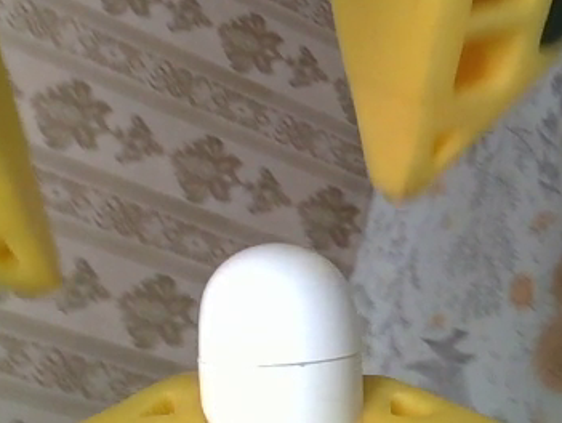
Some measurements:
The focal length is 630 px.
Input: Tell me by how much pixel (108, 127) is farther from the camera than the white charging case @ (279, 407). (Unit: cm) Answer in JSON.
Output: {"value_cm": 50.1}
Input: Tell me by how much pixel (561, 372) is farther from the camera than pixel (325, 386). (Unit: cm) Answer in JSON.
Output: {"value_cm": 26.8}
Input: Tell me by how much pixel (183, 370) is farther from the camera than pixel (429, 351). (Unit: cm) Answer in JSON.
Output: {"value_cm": 12.5}
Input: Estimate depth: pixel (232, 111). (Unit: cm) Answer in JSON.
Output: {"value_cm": 61.9}
